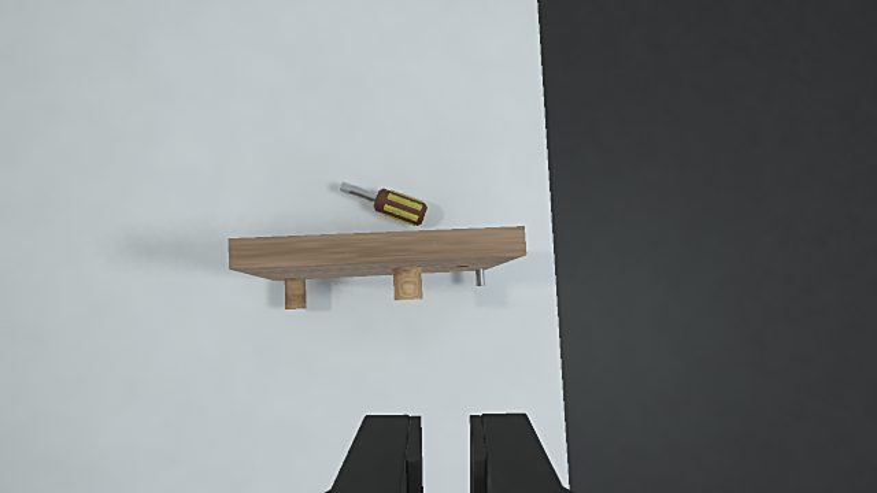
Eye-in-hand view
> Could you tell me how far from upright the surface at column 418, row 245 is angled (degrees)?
90 deg
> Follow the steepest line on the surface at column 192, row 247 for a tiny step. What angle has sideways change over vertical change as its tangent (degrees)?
90 deg
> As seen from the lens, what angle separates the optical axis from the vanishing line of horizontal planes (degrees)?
81 deg
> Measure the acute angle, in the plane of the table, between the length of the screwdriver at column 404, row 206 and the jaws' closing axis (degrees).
20 deg
